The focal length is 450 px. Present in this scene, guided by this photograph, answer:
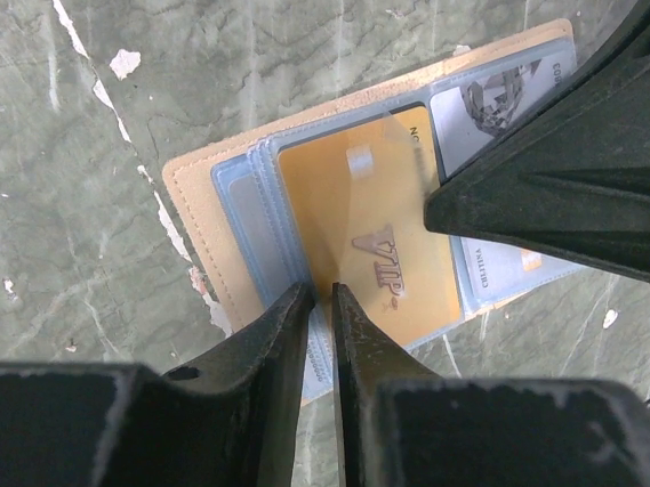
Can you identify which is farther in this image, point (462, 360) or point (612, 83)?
point (462, 360)

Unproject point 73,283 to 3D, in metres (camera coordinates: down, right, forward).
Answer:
(0.012, -0.077, 0.138)

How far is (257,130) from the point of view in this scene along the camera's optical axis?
143 mm

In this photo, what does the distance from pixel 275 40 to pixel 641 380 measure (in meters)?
0.267

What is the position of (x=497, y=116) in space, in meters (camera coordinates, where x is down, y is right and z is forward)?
(-0.049, 0.066, 0.169)

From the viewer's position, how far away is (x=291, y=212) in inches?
5.97

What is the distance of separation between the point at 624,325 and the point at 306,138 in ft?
0.659

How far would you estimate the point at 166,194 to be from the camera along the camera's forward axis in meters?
0.139

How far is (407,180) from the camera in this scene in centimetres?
15.9

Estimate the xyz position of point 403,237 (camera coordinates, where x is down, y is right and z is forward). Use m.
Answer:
(-0.002, 0.029, 0.161)

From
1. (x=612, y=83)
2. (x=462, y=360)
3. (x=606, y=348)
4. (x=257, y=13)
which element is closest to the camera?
(x=612, y=83)

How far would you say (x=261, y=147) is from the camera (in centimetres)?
14.4

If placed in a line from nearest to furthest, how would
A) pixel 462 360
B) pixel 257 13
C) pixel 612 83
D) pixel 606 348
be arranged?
1. pixel 612 83
2. pixel 257 13
3. pixel 462 360
4. pixel 606 348

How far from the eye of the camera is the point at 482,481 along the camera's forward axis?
0.029 metres

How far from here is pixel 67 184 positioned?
0.426 feet

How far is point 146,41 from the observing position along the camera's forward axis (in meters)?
0.127

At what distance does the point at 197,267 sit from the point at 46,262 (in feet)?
0.142

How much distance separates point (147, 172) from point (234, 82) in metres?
0.038

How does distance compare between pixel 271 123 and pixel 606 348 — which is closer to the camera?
pixel 271 123

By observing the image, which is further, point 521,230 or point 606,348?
point 606,348

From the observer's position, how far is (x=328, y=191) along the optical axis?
0.151m

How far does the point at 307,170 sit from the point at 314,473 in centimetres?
12.8
